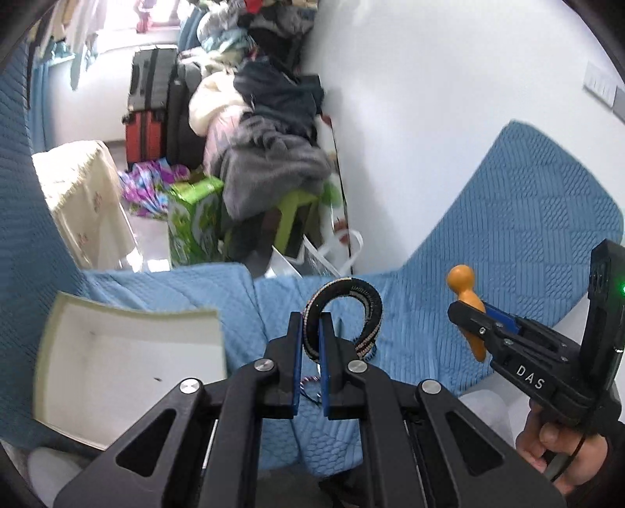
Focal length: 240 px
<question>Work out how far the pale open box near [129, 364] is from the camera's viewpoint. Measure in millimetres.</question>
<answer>254</answer>
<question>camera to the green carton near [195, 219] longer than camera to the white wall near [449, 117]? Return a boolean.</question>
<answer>True</answer>
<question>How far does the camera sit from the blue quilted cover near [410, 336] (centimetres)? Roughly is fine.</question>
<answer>47</answer>
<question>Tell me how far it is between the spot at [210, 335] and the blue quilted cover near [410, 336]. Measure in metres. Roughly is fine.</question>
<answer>0.40</answer>
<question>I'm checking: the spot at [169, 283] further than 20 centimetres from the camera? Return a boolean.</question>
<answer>True</answer>
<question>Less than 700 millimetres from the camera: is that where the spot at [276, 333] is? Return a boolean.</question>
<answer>True</answer>
